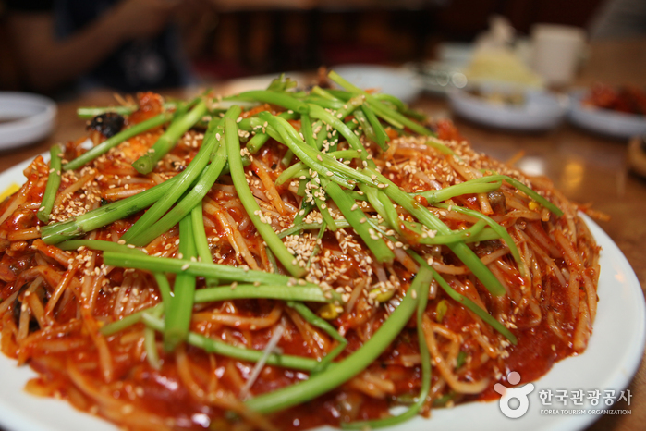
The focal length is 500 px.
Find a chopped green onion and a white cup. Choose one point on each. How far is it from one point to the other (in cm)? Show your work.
Chopped green onion: at (254, 205), depth ≈ 21.8 cm
White cup: at (556, 52), depth ≈ 69.2 cm
Gap in the image plane ≈ 41.9 cm
Depth gap = 69.2 - 21.8 = 47.4 cm
Total distance = √(gap in the image plane² + depth gap²) = √(41.9² + 47.4²) = 63.3 cm
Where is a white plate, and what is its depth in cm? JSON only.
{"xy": [512, 116], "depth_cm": 47.6}
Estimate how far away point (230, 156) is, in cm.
22.8
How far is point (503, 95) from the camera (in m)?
0.525
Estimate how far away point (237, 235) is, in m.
0.219
